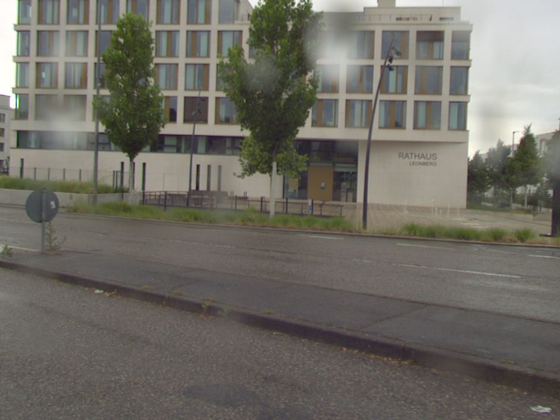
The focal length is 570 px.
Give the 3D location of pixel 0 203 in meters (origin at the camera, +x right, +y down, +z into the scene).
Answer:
(-13.14, -0.30, 26.70)

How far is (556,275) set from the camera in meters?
8.93

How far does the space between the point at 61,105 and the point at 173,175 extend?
548 inches

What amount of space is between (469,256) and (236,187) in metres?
47.0

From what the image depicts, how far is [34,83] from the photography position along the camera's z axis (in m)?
58.9

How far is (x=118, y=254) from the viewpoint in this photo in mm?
11253

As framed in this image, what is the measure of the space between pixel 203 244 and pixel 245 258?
283 cm

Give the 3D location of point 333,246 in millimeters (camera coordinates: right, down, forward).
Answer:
(1228, 810, 13106)

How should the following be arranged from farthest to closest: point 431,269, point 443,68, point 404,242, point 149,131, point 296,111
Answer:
point 443,68, point 149,131, point 296,111, point 404,242, point 431,269

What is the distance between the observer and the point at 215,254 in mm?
11472

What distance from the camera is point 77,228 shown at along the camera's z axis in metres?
17.1

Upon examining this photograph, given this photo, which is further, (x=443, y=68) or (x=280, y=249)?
(x=443, y=68)

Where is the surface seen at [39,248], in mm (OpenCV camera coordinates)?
(-5128, 782, 12181)

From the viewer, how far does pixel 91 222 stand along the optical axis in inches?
767

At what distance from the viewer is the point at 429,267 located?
31.5ft

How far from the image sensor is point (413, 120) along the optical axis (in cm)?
5376

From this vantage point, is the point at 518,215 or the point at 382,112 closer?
the point at 518,215

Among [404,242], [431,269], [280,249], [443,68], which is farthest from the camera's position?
[443,68]

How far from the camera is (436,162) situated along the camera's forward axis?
177ft

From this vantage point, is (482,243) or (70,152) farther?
(70,152)

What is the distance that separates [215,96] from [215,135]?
3.78 metres

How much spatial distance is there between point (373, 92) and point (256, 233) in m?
39.6

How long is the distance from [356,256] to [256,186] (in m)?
46.9
